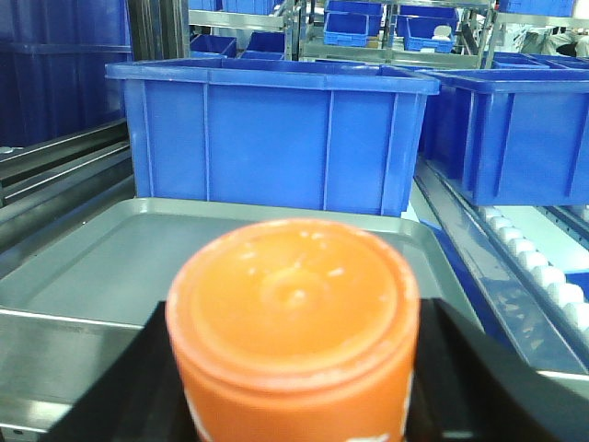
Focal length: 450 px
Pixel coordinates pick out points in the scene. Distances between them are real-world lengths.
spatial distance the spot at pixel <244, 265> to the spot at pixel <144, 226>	44 cm.
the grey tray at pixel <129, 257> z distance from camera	43 cm.
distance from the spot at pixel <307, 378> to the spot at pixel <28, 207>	52 cm.
